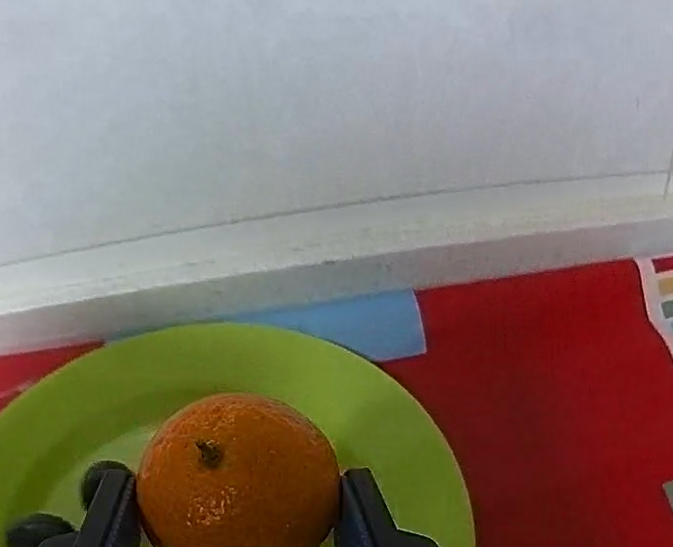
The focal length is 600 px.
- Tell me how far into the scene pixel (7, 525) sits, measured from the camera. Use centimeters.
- Estimated at 20.8 centimeters.
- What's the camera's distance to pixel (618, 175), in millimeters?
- Its depth is about 294 millimeters.
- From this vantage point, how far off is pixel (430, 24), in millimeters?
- Pixel (430, 24) sits about 235 millimeters away.
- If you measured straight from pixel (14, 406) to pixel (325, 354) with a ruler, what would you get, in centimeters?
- Approximately 14.9 centimeters.
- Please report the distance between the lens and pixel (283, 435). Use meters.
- That's 0.103 meters.
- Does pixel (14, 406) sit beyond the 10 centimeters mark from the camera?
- Yes.
